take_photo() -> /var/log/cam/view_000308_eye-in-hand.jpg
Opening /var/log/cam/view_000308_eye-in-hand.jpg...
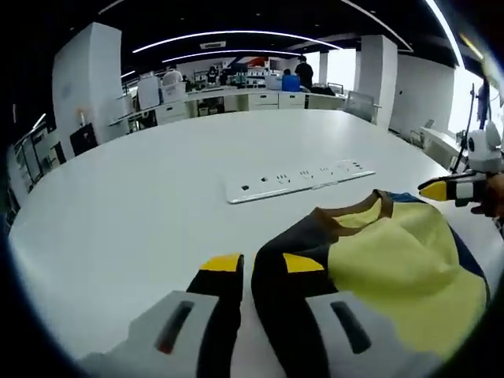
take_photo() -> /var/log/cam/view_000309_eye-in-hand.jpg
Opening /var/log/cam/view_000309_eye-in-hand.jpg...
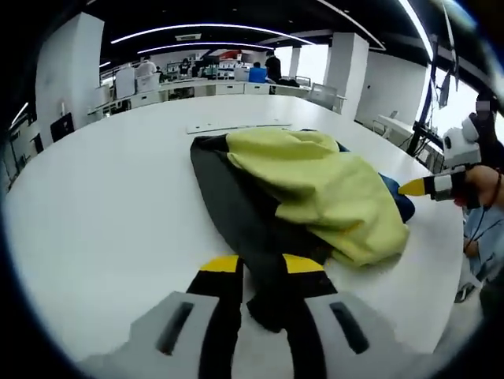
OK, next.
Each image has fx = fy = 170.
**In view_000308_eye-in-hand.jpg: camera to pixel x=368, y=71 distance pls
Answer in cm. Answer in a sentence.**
Pixel x=368, y=71 is at a depth of 275.0 cm.

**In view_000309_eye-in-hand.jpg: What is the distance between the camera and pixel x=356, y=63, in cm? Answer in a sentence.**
Pixel x=356, y=63 lies at roughly 285.2 cm from the camera.

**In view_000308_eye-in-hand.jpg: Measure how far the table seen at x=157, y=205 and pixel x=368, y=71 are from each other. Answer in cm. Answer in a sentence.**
Between the table seen at x=157, y=205 and pixel x=368, y=71, the distance is 481.5 cm.

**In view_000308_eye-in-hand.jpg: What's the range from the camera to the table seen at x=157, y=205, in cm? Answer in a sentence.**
From where the picture was taken, the table seen at x=157, y=205 is about 21.9 cm away.

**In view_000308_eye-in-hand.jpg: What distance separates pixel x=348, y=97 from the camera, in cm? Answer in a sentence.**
From the lens, pixel x=348, y=97 is about 221.6 cm away.

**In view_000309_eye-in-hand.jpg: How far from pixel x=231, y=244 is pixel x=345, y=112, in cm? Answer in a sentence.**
Going straight from pixel x=345, y=112 to pixel x=231, y=244 covers 473.0 cm.

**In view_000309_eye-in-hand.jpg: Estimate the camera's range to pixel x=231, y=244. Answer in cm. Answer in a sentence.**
Pixel x=231, y=244 sits 13.8 cm from the camera.

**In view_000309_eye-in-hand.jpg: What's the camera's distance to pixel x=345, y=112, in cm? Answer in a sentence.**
The estimated depth of pixel x=345, y=112 from the camera is 372.5 cm.

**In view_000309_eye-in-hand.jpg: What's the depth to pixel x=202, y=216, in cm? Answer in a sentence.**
The image puts pixel x=202, y=216 at a depth of 17.0 cm.

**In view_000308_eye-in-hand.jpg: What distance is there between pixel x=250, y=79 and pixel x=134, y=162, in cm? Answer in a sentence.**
distance from pixel x=250, y=79 to pixel x=134, y=162 is roughly 528.2 cm

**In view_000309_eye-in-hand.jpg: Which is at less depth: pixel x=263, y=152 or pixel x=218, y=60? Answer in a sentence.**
Between pixel x=263, y=152 and pixel x=218, y=60, the one closer to the camera is pixel x=263, y=152.

